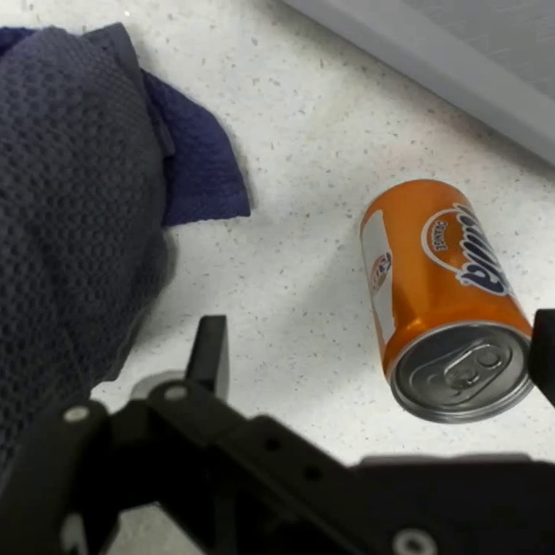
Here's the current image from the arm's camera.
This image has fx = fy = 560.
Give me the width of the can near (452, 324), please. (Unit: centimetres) 5.2 cm
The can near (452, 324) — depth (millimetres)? 193 mm
